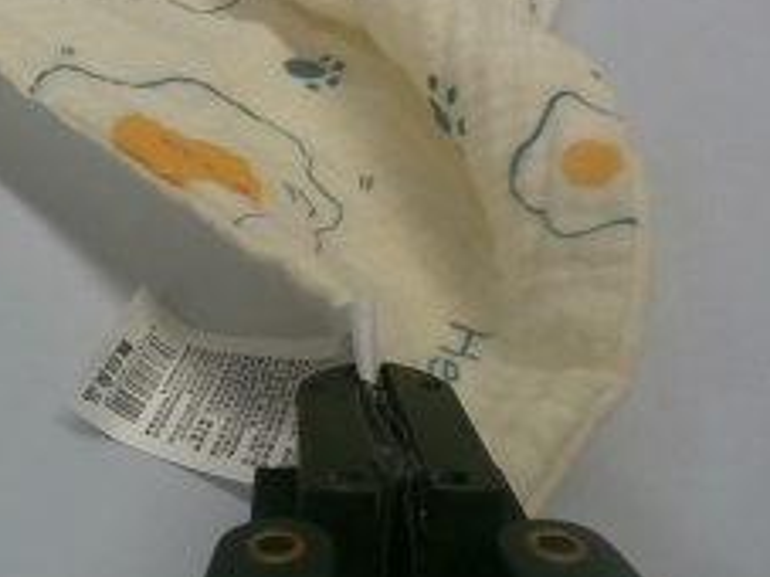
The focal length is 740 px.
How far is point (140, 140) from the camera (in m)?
0.155
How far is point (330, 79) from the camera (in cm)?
18.5
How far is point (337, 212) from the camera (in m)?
0.162
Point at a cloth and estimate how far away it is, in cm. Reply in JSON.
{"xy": [469, 151], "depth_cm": 15.2}
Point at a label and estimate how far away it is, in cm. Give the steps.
Position in the image: (205, 392)
Edges: (187, 466), (222, 338)
Size in the image = √((222 − 187)² + (466 − 338)²) = 133 px
True size ≈ 2.8 cm
Distance from the camera = focal length × true size / size in the image = 740 × 2.8 / 133 = 15.6 cm
